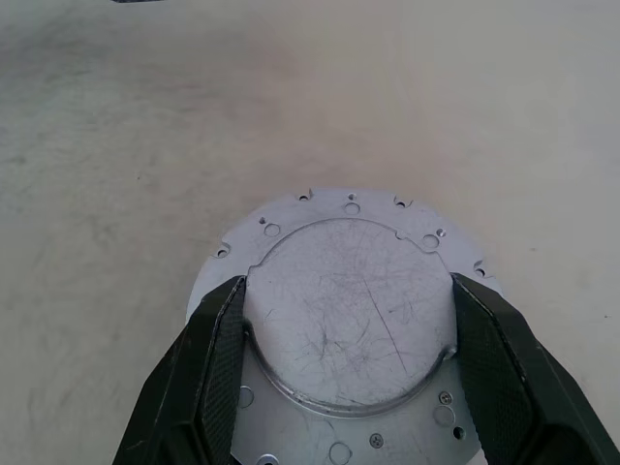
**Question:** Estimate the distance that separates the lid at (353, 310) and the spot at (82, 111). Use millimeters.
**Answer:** 201 millimeters.

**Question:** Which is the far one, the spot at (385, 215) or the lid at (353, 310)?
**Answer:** The spot at (385, 215).

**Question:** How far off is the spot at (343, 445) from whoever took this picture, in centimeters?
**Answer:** 8.2 centimeters.

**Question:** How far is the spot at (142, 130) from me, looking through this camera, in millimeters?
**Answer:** 206 millimeters.

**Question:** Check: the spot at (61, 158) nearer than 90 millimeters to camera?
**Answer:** No.

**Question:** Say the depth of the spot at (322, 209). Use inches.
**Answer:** 4.8 inches.

